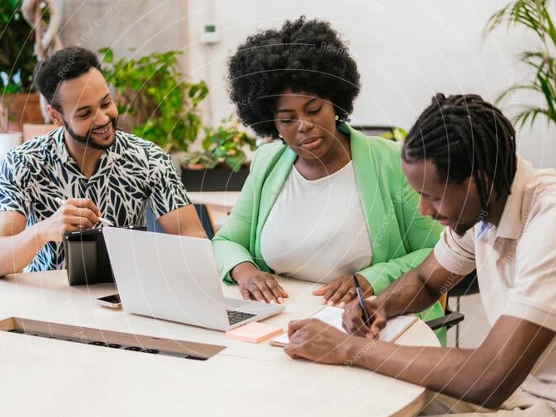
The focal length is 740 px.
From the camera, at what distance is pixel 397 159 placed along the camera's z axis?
206 cm

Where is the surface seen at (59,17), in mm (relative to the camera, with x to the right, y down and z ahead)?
(-1169, -1019, 3952)

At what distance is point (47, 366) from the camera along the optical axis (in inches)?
54.3

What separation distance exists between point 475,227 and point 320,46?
0.83 m

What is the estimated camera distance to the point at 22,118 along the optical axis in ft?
12.7

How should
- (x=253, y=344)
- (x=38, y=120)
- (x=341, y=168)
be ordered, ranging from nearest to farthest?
1. (x=253, y=344)
2. (x=341, y=168)
3. (x=38, y=120)

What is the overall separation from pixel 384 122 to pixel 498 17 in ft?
2.75

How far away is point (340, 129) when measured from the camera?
6.91 ft

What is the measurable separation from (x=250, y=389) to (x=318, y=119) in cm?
95

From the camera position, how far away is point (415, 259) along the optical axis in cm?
199

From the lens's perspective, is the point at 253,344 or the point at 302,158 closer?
the point at 253,344

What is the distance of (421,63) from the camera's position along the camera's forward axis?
11.5ft

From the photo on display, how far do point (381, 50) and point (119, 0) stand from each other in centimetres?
157

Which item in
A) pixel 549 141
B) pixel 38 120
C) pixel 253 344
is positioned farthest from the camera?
pixel 38 120

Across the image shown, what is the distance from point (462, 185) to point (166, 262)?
1.99 feet

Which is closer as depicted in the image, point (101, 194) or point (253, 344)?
point (253, 344)

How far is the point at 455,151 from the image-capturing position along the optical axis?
132 centimetres

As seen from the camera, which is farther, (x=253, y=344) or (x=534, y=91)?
(x=534, y=91)

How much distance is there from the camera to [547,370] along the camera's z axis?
142 cm

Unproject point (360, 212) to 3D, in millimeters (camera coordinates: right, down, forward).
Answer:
(228, 12, 2026)

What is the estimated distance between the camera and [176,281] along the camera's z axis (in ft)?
4.98

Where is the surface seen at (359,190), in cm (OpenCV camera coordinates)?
(23, -5, 203)

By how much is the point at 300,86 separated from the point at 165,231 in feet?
2.06
